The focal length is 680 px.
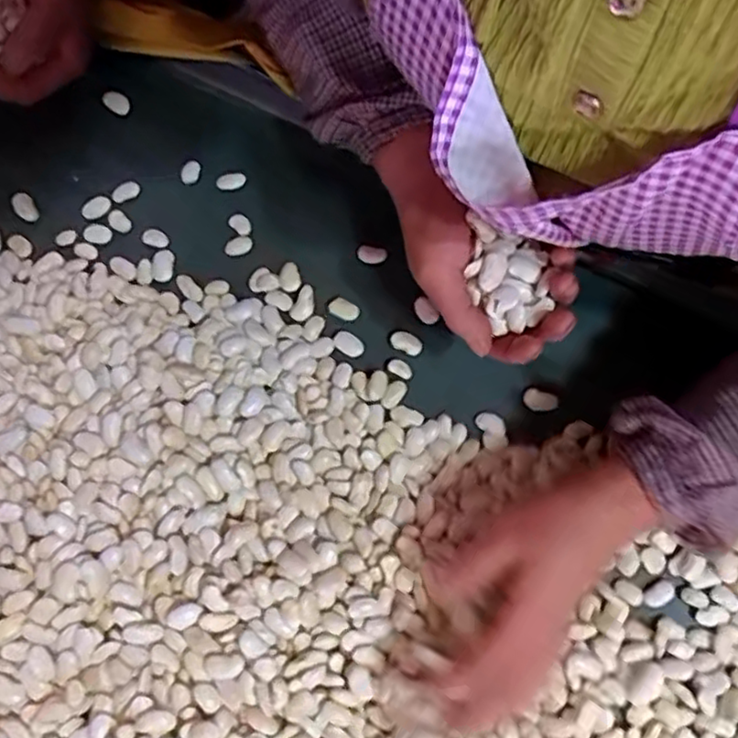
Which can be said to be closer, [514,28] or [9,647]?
[514,28]

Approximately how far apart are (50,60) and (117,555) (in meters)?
0.305

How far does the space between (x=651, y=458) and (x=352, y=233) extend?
0.241 m

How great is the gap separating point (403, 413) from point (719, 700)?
0.254 meters

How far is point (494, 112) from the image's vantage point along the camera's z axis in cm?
28.2

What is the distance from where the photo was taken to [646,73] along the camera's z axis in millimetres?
243

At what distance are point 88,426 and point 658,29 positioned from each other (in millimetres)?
377

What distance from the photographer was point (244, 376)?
444 mm

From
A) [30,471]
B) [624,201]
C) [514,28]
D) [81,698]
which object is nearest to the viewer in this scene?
[514,28]

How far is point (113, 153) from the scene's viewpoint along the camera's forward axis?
48.2cm

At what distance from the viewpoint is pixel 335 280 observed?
46.2 centimetres

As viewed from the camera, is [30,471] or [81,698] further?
[30,471]

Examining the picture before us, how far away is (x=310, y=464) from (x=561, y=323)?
178 mm

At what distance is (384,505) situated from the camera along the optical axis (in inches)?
16.67

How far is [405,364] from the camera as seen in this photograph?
451 mm

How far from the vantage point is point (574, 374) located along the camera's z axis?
0.451 m

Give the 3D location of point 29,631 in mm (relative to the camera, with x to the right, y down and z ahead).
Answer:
(-194, 150, 388)

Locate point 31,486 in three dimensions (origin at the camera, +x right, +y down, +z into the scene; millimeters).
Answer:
(-207, 72, 417)

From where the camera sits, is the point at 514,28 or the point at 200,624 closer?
the point at 514,28

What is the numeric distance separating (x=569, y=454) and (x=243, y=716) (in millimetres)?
251

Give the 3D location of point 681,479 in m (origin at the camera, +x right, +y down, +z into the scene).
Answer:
(0.156, 0.055, 0.340)

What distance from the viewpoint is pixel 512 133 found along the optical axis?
0.960ft

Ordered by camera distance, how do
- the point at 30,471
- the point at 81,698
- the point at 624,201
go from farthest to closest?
the point at 30,471 > the point at 81,698 > the point at 624,201
